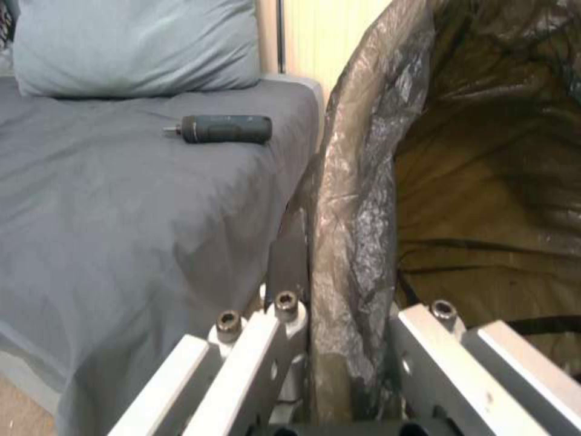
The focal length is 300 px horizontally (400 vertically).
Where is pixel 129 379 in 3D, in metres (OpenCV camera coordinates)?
(-0.166, 0.124, 0.310)

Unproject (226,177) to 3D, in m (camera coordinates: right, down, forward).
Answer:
(-0.101, -0.054, 0.481)

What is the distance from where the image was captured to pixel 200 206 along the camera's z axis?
422 millimetres

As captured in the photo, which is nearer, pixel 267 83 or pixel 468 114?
pixel 468 114

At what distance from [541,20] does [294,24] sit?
32.27 inches

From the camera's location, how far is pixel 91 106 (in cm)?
71.7

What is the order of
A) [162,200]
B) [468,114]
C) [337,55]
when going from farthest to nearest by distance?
[337,55], [162,200], [468,114]

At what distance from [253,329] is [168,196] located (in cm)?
37.5

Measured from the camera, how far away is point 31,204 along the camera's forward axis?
408mm

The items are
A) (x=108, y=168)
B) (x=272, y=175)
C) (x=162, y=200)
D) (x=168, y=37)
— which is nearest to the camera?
(x=162, y=200)

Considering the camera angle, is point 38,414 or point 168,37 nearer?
point 38,414

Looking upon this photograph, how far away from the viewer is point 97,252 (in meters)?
0.34

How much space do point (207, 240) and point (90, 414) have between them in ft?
0.63

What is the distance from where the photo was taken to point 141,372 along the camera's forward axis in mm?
318

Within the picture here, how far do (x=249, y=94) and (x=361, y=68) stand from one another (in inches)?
27.43

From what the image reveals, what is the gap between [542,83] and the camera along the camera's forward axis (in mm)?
161

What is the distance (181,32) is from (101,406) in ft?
2.19

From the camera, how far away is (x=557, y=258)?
20.4 cm

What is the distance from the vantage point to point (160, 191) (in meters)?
0.43

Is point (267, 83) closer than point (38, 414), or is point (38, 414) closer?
point (38, 414)

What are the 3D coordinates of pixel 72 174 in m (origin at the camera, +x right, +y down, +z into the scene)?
(-0.342, -0.057, 0.468)

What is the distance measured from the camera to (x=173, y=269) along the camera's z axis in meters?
0.36

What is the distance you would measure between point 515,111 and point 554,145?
0.105 feet
